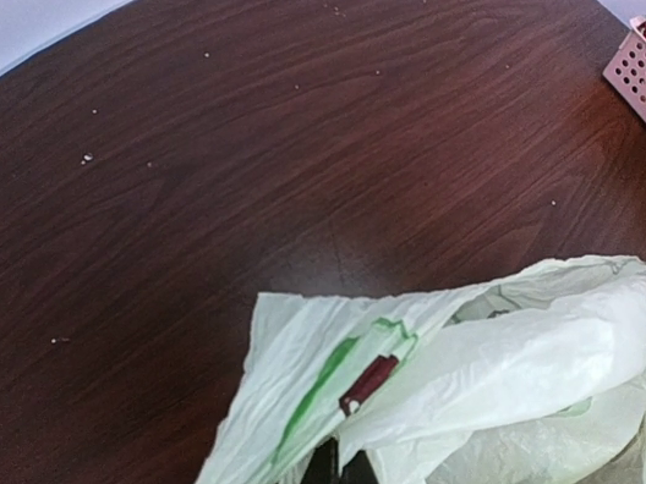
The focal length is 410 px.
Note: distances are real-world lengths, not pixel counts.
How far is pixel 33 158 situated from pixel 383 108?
0.970ft

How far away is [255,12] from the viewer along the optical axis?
363 millimetres

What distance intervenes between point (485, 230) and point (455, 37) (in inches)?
8.86

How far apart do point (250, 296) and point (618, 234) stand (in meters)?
0.321

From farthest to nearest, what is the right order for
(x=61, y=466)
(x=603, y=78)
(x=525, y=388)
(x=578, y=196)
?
(x=603, y=78) → (x=578, y=196) → (x=61, y=466) → (x=525, y=388)

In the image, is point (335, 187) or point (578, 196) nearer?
point (335, 187)

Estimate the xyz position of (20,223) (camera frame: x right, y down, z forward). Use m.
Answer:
(-0.230, -0.014, 0.256)

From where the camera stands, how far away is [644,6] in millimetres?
470

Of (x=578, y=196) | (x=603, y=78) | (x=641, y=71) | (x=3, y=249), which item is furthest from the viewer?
(x=603, y=78)

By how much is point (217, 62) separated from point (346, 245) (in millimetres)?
200

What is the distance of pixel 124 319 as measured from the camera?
24.0 centimetres

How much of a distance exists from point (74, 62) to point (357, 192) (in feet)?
0.977

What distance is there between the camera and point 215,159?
292 millimetres

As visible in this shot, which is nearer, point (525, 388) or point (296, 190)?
point (525, 388)

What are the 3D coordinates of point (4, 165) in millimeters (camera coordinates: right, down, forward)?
(-269, -64, 273)

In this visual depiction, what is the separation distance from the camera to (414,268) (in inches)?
10.83

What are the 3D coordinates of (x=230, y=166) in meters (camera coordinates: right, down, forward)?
(-0.067, -0.054, 0.291)

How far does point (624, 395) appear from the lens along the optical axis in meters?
0.159

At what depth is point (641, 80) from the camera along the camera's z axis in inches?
13.77

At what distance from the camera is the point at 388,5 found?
0.389 meters

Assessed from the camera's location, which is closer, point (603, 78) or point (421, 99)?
point (421, 99)

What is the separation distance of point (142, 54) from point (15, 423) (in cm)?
32.0

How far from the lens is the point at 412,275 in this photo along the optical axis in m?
0.273
